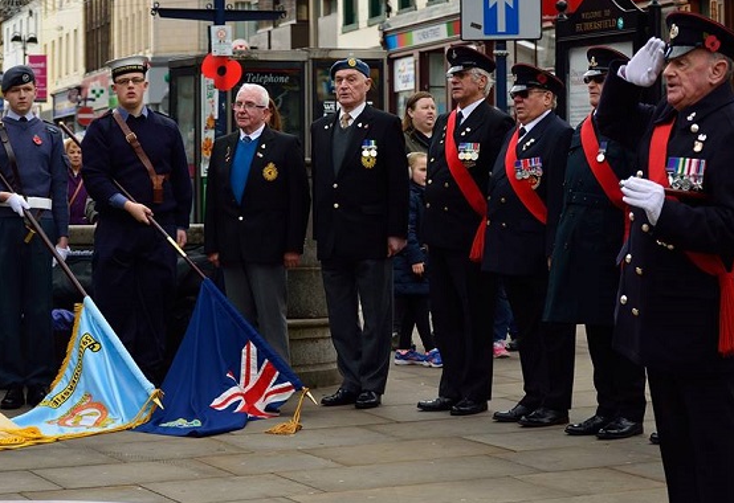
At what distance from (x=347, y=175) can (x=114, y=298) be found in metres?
1.57

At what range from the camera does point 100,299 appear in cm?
1100

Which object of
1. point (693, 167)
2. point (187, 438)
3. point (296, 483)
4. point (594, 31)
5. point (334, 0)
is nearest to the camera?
point (693, 167)

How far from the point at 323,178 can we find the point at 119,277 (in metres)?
1.36

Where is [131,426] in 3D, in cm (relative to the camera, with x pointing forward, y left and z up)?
(1005, 129, -96)

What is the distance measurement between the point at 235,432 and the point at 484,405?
1607 mm

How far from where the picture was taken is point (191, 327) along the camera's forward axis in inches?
411

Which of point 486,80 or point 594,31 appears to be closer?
point 486,80

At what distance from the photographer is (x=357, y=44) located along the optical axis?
42722mm

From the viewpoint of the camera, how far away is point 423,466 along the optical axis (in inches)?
345

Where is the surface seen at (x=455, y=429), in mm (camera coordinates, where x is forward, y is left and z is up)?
(10032, -481, -974)

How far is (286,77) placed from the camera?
23311 mm

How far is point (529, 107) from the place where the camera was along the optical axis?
10.2 metres

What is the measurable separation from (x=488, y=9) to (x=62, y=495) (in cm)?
567

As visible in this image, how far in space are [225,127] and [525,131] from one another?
11611mm

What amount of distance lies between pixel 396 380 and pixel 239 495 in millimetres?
4615

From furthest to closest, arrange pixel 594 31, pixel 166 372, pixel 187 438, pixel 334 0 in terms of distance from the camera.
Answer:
pixel 334 0
pixel 594 31
pixel 166 372
pixel 187 438

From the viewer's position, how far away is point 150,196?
35.9 feet

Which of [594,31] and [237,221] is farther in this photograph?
[594,31]

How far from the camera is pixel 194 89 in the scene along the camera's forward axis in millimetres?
23448

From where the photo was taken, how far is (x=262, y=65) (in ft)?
76.1

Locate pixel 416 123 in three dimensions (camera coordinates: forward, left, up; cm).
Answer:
(1385, -37, 96)

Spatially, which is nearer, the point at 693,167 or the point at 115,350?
the point at 693,167
